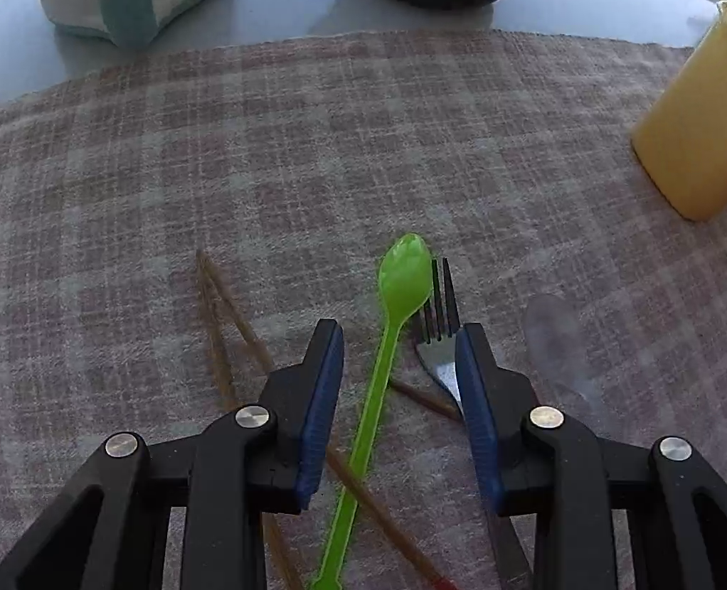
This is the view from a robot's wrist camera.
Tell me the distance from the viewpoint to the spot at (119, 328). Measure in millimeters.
183 mm
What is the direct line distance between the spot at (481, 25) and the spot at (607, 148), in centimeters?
14.3 cm
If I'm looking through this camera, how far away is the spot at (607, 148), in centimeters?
27.1 cm
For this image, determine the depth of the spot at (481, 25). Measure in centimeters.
29.6 cm
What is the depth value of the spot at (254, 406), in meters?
0.085 m
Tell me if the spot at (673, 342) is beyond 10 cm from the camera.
yes
